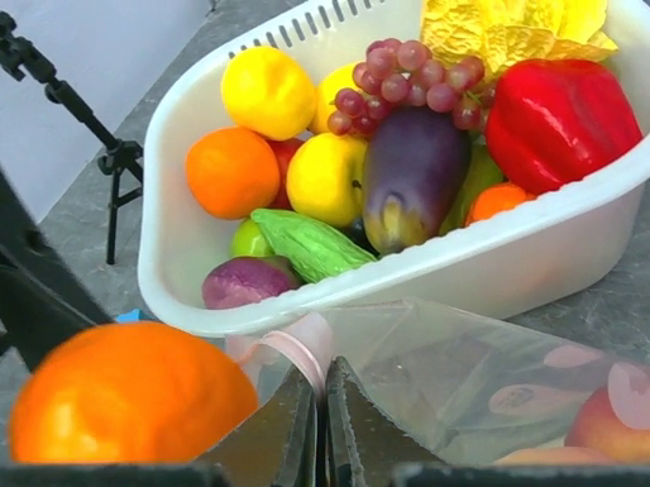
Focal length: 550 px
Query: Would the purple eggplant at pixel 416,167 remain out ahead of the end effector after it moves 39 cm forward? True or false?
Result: false
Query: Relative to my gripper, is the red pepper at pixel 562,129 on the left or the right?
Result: right
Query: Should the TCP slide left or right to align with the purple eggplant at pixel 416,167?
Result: right
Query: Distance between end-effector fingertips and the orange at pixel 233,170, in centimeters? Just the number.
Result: 30.3
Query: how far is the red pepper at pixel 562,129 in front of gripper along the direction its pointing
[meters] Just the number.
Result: 0.175
